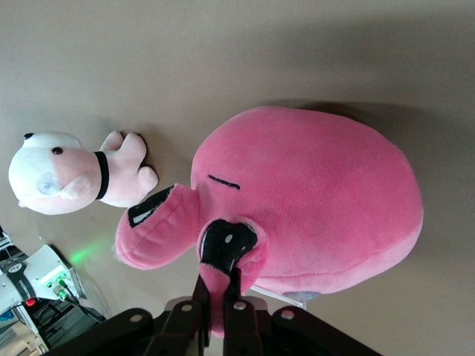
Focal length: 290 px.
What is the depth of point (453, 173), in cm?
23.4
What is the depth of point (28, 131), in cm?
70.1
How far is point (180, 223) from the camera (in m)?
0.19
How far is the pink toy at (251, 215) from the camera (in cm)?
19.8
